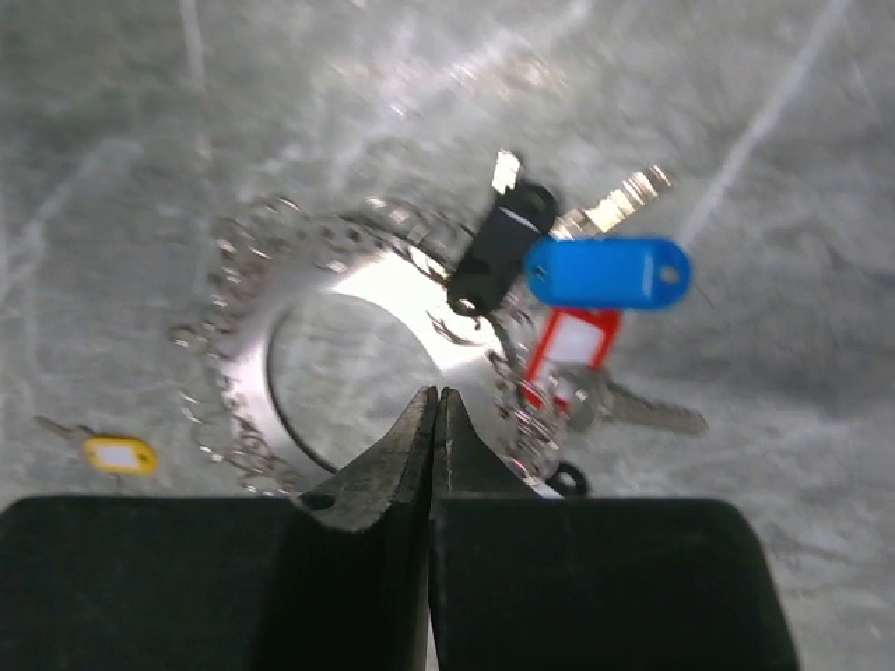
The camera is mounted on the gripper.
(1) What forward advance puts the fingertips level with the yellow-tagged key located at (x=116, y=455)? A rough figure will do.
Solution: Counting only the direction the gripper points, the yellow-tagged key located at (x=116, y=455) is ahead of the jaw tips by 6 centimeters.
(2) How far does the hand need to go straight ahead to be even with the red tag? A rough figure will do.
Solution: Depth-wise, along the approach, the red tag lies in front of the fingers by 3 centimeters.
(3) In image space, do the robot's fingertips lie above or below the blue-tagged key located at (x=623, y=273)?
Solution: In the photo, the robot's fingertips are below the blue-tagged key located at (x=623, y=273).
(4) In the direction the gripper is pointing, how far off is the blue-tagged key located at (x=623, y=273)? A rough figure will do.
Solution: The approach depth from the fingertips to the blue-tagged key located at (x=623, y=273) is about 4 centimeters.
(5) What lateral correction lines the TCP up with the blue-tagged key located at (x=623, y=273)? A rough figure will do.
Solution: The left/right displacement of the blue-tagged key located at (x=623, y=273) relative to the tool tip is 5 centimeters right.
